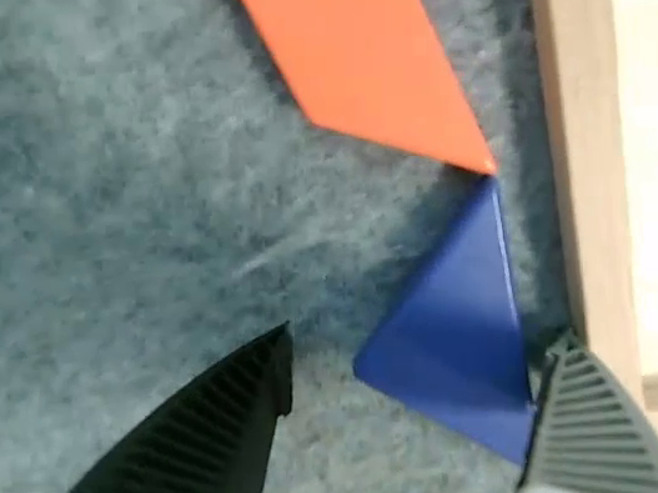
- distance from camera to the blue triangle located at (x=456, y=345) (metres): 0.110
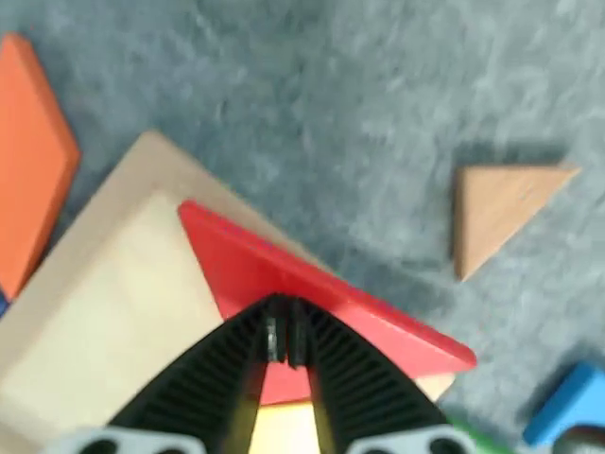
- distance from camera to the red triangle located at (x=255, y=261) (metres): 0.120
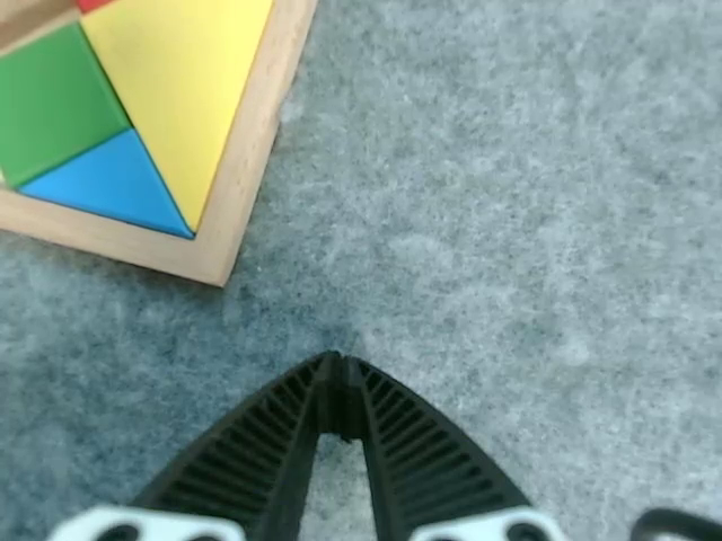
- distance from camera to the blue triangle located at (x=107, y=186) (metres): 0.127
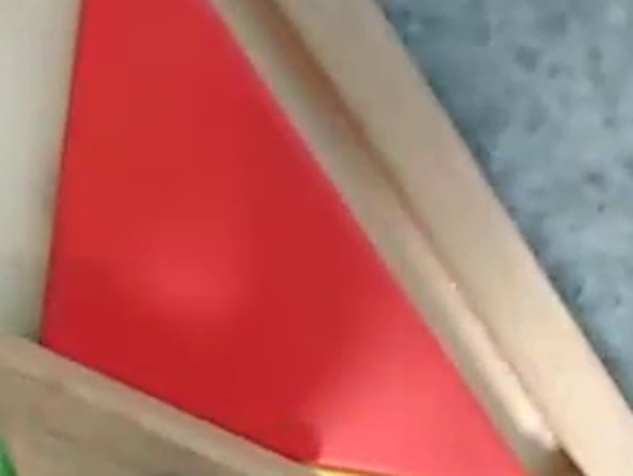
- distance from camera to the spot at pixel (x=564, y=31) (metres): 0.131
